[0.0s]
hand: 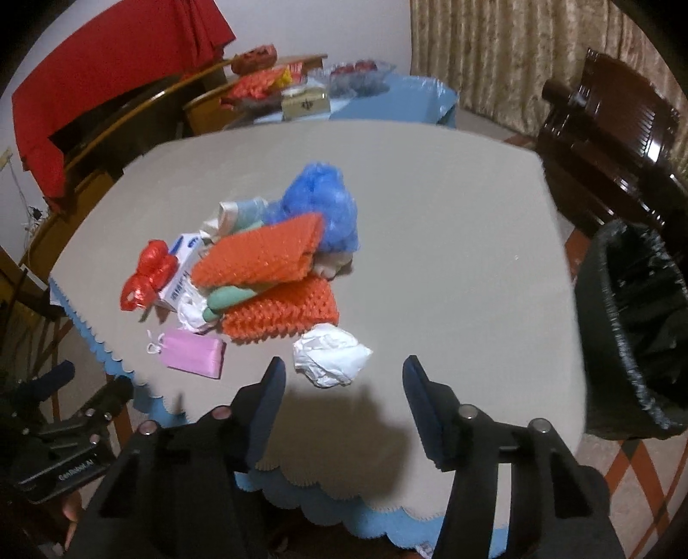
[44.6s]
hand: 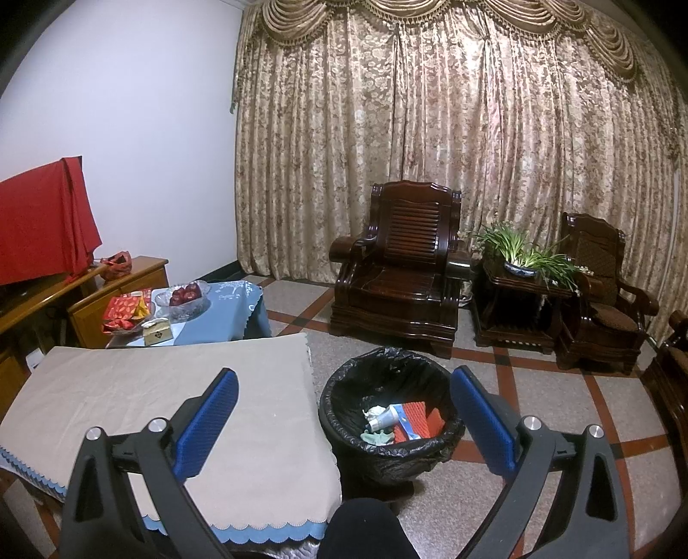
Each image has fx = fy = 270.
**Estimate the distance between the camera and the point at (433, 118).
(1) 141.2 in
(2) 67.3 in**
(2) 67.3 in

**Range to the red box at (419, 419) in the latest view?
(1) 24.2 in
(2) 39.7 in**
(1) 24.2 in

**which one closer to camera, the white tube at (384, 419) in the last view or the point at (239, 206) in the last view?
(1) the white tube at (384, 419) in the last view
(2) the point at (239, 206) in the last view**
(1) the white tube at (384, 419) in the last view

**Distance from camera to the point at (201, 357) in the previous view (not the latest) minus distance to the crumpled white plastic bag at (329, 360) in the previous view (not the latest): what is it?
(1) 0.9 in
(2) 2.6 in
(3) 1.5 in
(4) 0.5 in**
(3) 1.5 in

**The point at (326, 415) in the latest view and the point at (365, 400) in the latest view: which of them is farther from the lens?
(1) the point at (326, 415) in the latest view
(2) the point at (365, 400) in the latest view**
(2) the point at (365, 400) in the latest view

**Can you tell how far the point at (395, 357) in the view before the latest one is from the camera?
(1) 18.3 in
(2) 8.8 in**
(2) 8.8 in

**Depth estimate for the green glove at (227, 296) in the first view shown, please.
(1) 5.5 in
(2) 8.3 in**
(2) 8.3 in

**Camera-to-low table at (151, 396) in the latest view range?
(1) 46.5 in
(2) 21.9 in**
(2) 21.9 in

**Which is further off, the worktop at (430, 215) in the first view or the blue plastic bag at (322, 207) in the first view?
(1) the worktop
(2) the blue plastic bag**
(1) the worktop

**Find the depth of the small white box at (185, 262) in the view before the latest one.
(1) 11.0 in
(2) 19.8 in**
(1) 11.0 in

